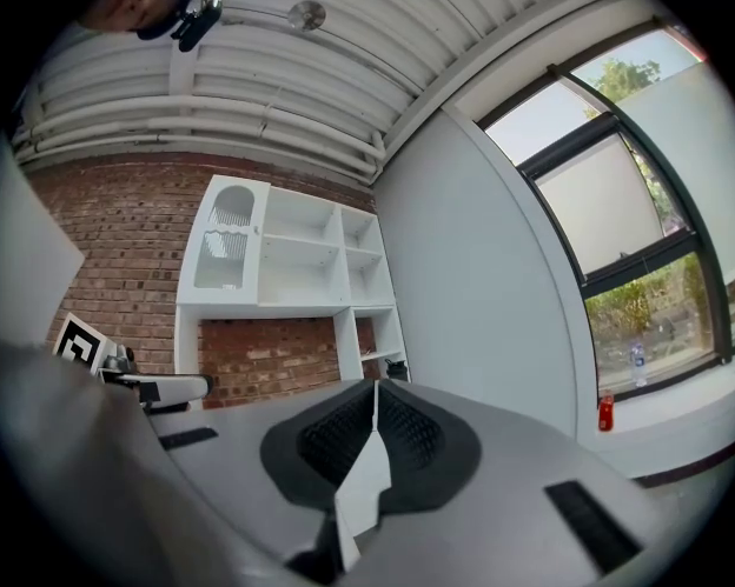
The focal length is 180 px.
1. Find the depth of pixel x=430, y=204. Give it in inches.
In this image, the depth of pixel x=430, y=204 is roughly 46.0 inches.
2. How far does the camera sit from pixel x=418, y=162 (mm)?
The distance between the lens and pixel x=418, y=162 is 1259 millimetres.
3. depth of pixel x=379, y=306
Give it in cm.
In this image, the depth of pixel x=379, y=306 is roughly 94.1 centimetres.
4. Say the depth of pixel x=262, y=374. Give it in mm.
Measured from the camera, pixel x=262, y=374 is 783 millimetres away.
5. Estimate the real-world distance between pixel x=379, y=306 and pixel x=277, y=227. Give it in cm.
In the real scene, pixel x=379, y=306 and pixel x=277, y=227 are separated by 78.9 centimetres, point to point.
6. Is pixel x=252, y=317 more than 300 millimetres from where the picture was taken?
yes
